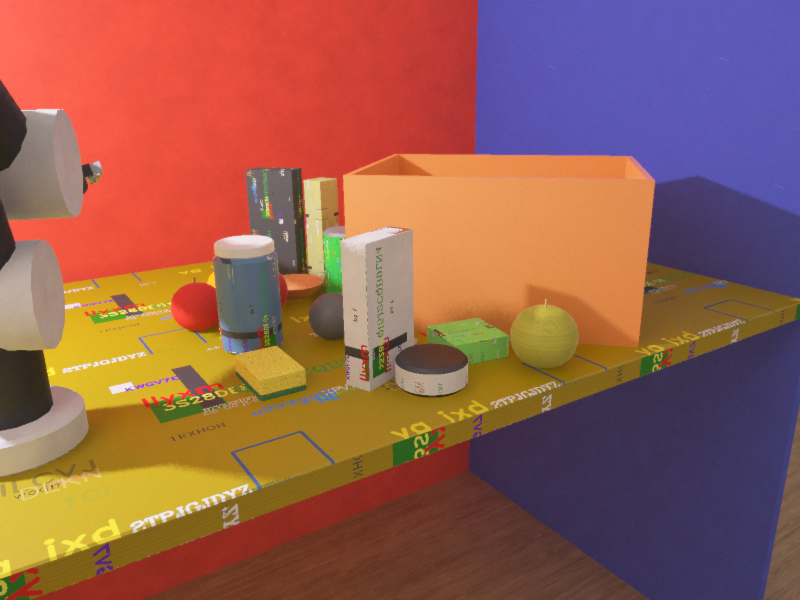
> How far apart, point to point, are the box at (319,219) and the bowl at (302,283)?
115 mm
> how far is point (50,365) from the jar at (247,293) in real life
271 mm
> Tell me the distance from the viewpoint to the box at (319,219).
1140 mm
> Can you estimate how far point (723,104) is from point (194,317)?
922 mm
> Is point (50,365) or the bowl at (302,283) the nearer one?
Point (50,365)
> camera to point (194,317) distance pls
936 mm
